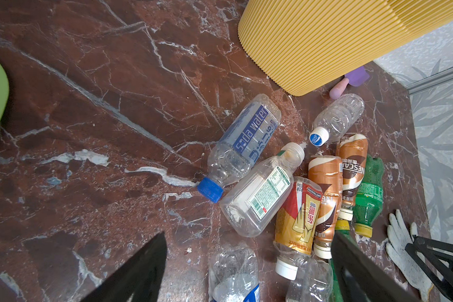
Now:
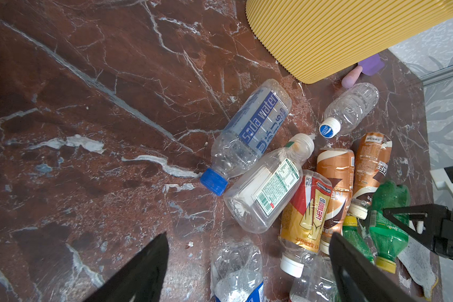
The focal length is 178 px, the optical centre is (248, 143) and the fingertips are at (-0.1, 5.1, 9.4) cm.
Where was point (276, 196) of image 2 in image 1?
[268, 201]
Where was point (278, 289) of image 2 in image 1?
[274, 294]
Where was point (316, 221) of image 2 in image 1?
[307, 224]
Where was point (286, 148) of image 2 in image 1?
[278, 157]
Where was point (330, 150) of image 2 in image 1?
[320, 157]
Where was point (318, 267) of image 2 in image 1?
[311, 269]
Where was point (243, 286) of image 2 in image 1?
[240, 288]
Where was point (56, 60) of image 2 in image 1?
[66, 83]
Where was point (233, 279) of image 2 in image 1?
[230, 281]
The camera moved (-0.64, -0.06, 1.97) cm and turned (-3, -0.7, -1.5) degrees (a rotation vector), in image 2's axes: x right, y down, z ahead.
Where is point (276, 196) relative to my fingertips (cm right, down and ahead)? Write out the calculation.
In image 1: (268, 201)
Lens distortion: small
Corrected for the turn = (268, 201) rotated by (3, 0.7, 1.5) degrees = (268, 191)
Shift in x = 268 - 276 = -8 px, too small to triangulate
Estimated depth ≈ 21.2 cm
Right of the camera ≈ 3.3 cm
Down from the camera ≈ 5.9 cm
Offset = (right, down, depth) - fingertips = (3.3, 5.9, 21.2) - (-0.1, 5.1, 9.4) = (3.4, 0.8, 11.8) cm
Would closing now pinch that exact spot? no
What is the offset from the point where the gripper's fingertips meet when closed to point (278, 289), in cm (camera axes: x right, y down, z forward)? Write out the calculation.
In image 1: (274, 294)
Lens distortion: small
Corrected for the turn = (274, 294) rotated by (3, 0.7, 1.5) degrees = (271, 279)
Shift in y = 279 - 289 = -10 px
Pixels from centre = 279 - 143 = 136 px
Depth = (focal length · move down - pixels from centre · move ahead) / shift = (178 · (-0.06) - 136 · 1.97) / (-10) = (-10.68 - 267.92) / (-10) = -278.6 / (-10) = 27.9 cm
Right of the camera ≈ 4.7 cm
Down from the camera ≈ 21.6 cm
Offset = (right, down, depth) - fingertips = (4.7, 21.6, 27.9) - (-0.1, 5.1, 9.4) = (4.8, 16.5, 18.5) cm
Would closing now pinch that exact spot? no
